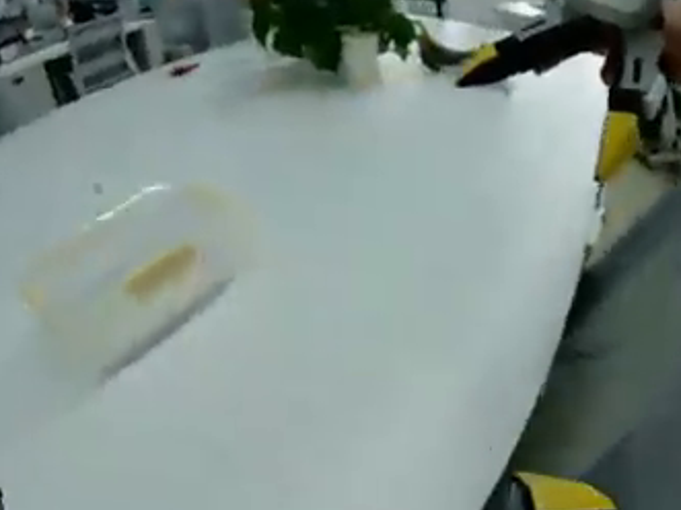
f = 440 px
Question: From this vantage point, how far off is the tabletop @ [369, 369] in centimetres? No need to be exact. Number only.
Answer: 32

Question: Distance of the spot at [118, 194] from camera < 40 centimeters? Return a boolean.
Answer: False

Question: Of the spot at [237, 186] and the spot at [548, 338], which is a longer way from the camera?
Answer: spot at [237, 186]

